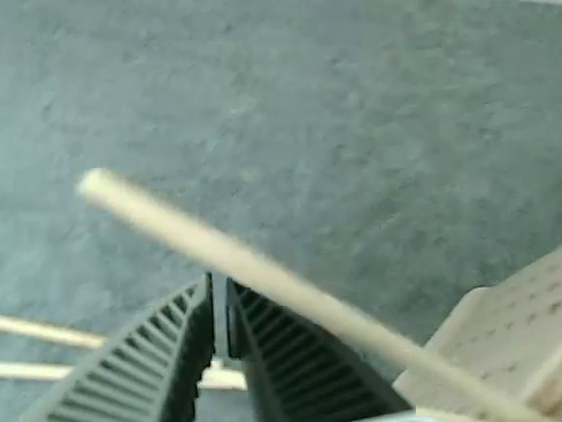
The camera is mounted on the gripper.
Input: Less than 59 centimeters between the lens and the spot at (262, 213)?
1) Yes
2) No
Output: 1) Yes
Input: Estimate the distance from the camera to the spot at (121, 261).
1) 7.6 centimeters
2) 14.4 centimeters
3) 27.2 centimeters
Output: 3) 27.2 centimeters
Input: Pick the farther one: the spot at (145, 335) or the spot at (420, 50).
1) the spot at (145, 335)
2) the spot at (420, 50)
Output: 2) the spot at (420, 50)
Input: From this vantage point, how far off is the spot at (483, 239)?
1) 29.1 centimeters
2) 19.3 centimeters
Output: 1) 29.1 centimeters
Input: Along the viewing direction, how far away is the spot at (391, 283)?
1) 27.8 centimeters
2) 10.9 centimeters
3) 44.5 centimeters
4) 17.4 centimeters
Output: 1) 27.8 centimeters
